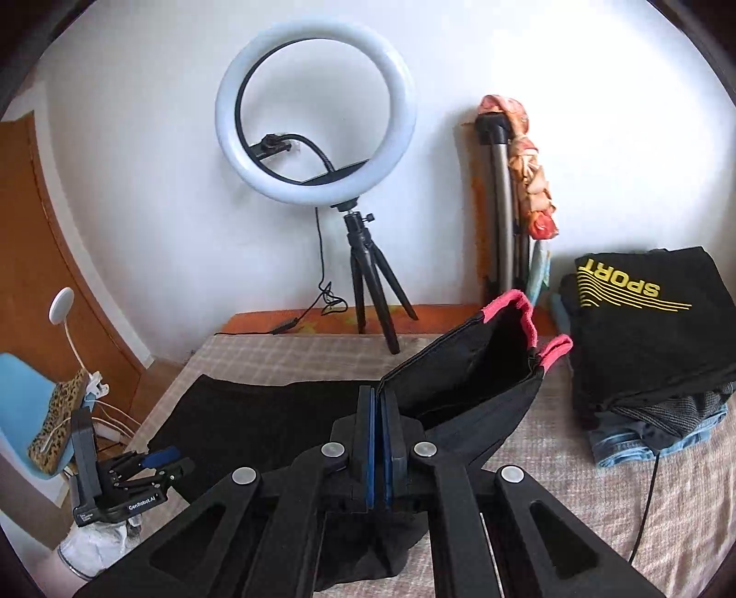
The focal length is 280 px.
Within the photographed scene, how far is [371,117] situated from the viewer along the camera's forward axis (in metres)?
0.302

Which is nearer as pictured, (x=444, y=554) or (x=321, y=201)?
(x=444, y=554)

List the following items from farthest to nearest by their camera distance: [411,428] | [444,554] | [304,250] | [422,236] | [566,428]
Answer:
[304,250] → [422,236] → [566,428] → [411,428] → [444,554]

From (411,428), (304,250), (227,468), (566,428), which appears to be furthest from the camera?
(304,250)

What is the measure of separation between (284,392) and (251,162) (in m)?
0.316

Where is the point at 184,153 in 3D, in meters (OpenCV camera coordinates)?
(-0.386, -0.341, 0.426)

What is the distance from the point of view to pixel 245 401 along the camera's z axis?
0.393 m

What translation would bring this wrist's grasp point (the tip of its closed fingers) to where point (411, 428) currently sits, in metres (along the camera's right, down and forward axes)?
(0.013, 0.000, -0.040)

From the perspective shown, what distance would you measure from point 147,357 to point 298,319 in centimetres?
163.1

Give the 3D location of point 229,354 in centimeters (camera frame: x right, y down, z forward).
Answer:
(-29.5, 7.7, 54.3)

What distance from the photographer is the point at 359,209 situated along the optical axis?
1.310 feet

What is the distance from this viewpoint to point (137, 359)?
1388 millimetres

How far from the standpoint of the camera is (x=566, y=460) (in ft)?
0.681

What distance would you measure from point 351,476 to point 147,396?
178.0 cm

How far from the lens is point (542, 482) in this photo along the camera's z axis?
0.202 meters

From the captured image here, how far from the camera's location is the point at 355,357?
42.4 centimetres

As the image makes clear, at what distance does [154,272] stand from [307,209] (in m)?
0.706

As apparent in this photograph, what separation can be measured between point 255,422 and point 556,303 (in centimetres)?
46.4

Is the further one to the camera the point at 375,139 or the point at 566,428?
the point at 375,139

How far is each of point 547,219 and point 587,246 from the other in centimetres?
10.0

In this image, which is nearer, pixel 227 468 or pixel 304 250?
pixel 227 468

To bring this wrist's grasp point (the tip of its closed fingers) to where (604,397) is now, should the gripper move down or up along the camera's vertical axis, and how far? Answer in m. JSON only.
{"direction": "down", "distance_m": 0.035}

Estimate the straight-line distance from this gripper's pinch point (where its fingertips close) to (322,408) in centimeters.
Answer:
23.7

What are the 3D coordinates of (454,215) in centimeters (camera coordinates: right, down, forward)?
(11.4, -13.9, 36.0)

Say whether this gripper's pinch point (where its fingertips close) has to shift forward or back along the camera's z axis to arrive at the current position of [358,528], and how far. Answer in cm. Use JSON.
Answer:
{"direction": "forward", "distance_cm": 7.3}

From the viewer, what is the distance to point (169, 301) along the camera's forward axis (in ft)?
2.744

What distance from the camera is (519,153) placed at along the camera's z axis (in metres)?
0.240
